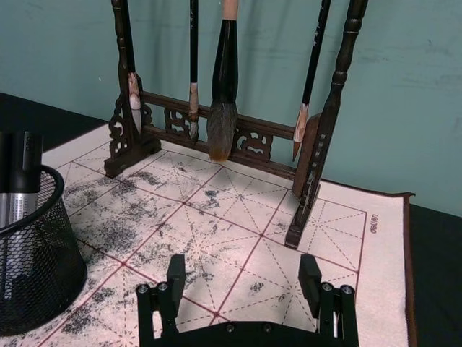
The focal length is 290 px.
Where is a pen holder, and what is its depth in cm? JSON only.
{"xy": [42, 264], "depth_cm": 19.4}
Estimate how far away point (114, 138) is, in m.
0.365
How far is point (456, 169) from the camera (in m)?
0.336
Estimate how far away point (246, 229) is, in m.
0.309
